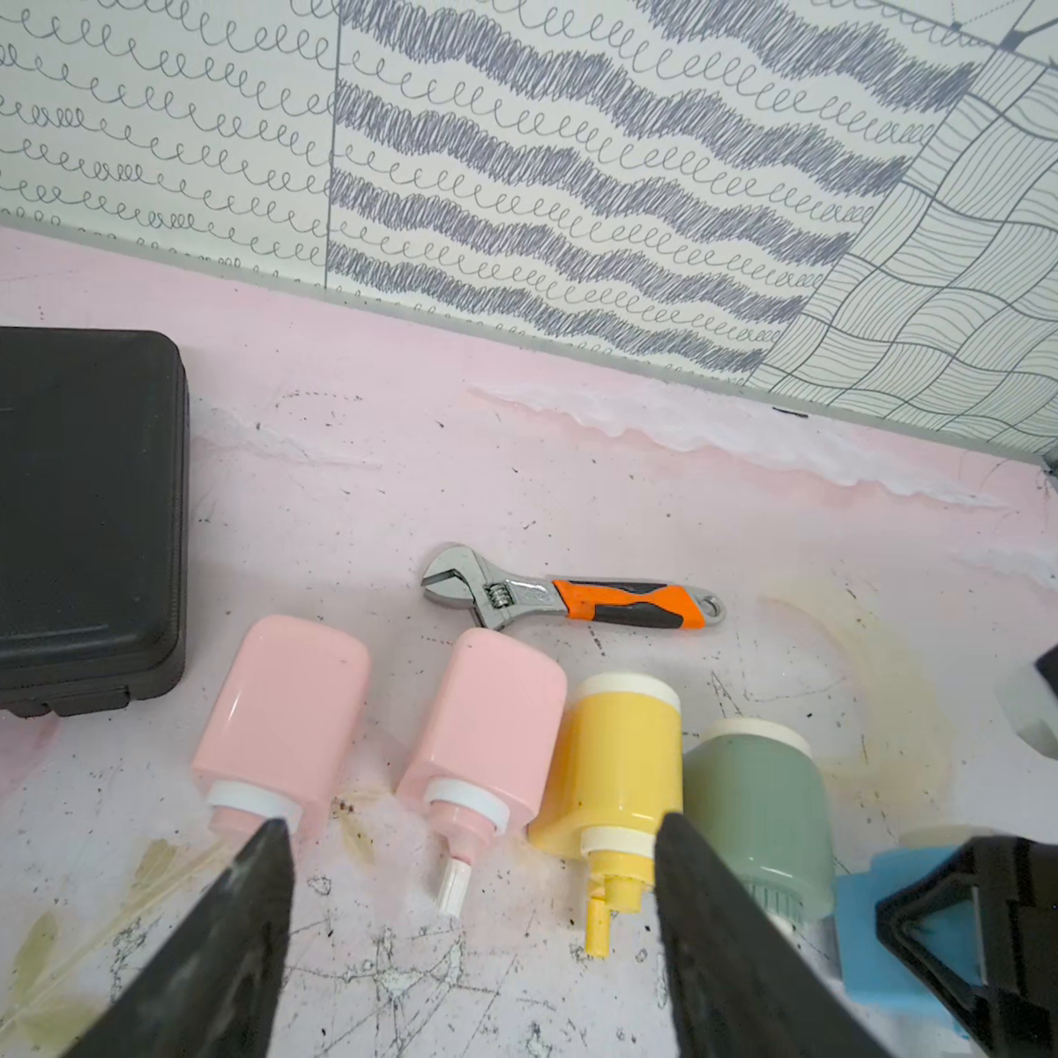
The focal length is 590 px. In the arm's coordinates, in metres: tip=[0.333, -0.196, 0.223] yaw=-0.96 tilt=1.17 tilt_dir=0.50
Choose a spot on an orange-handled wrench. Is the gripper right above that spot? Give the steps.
Orange-handled wrench: at (563, 594)
Spot straight below the gripper: (351, 965)
Offset right in the picture ≈ 0.107 m
Offset up in the picture ≈ 0.176 m
Picture right, in the arm's axes = (cos(yaw), sin(yaw)) = (cos(-0.96), sin(-0.96)) = (0.574, -0.819)
Picture up, in the arm's axes = (-sin(yaw), cos(yaw)) = (0.819, 0.574)
Move = offset right × picture right + offset up × picture up = 0.107 × (0.574, -0.819) + 0.176 × (0.819, 0.574) = (0.206, 0.013) m
Target = tip + move = (0.333, -0.196) + (0.206, 0.013) = (0.539, -0.183) m
Length of the move = √(0.206² + 0.013²) = 0.206 m
Lined up (within 0.02 m)? 0.206 ≥ 0.02, so no
